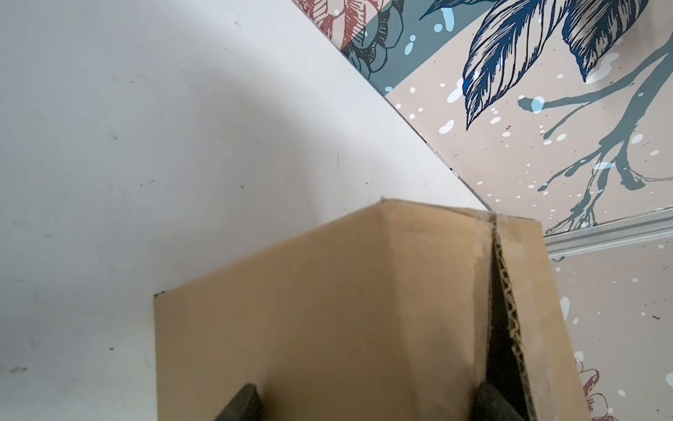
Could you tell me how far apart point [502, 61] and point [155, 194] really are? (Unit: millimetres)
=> roughly 426 millimetres
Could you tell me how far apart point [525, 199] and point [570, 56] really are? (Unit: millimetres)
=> roughly 306 millimetres
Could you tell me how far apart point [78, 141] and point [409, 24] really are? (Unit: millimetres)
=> roughly 353 millimetres
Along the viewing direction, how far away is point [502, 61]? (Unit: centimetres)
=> roughly 40.0 centimetres
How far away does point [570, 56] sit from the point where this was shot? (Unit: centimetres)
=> roughly 38.1 centimetres
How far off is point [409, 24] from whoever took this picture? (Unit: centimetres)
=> roughly 37.9 centimetres
